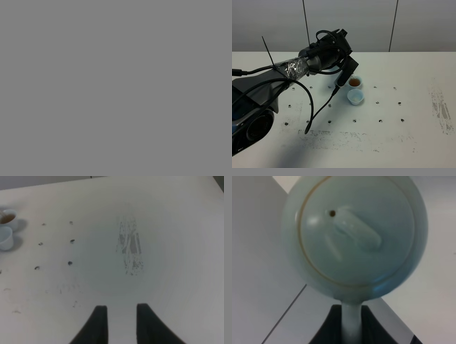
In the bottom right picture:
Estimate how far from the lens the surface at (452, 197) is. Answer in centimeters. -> 16.8 centimeters
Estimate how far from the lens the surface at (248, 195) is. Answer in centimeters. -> 37.5 centimeters
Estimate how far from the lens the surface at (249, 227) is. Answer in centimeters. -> 38.6 centimeters
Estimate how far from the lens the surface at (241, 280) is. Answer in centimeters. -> 40.5 centimeters
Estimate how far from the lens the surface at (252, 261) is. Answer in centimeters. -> 39.9 centimeters
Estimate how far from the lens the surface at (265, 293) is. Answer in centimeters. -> 41.9 centimeters
